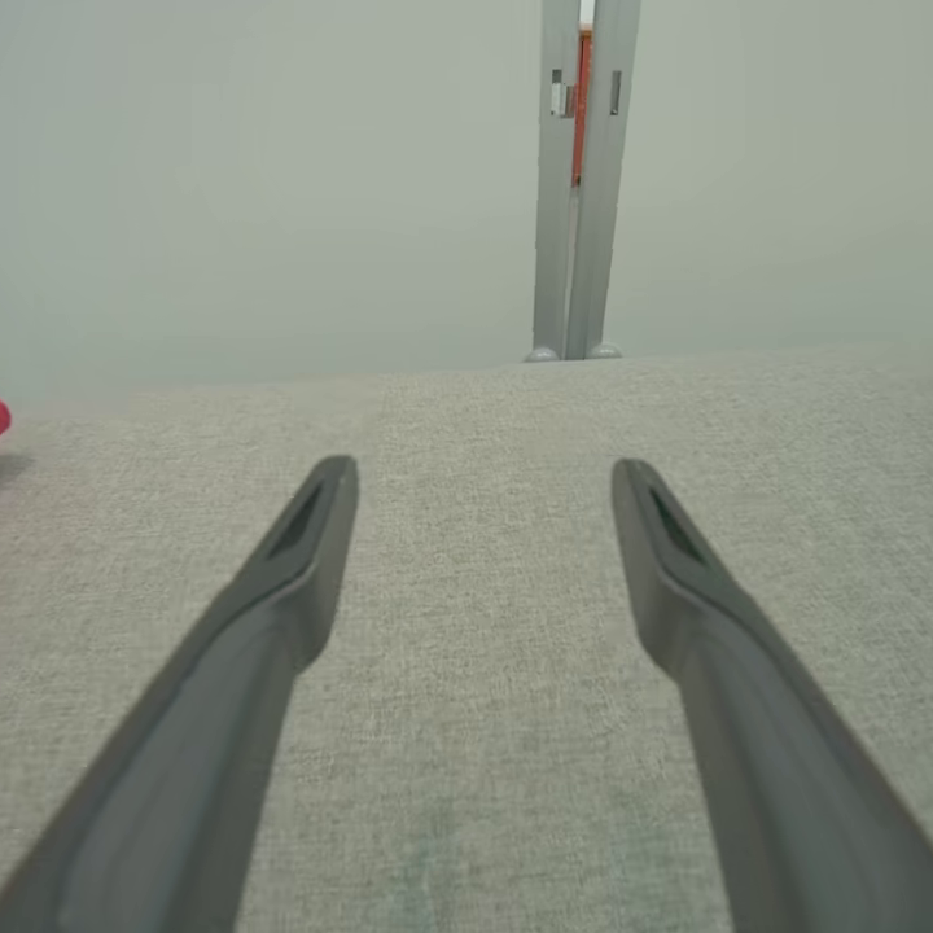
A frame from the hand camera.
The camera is 158 mm above the table.
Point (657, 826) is 0 mm above the table.
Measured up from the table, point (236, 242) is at 0 mm.
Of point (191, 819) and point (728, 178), point (191, 819) is higher.
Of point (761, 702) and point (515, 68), point (515, 68) is higher.
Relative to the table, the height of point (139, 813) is 102 mm.
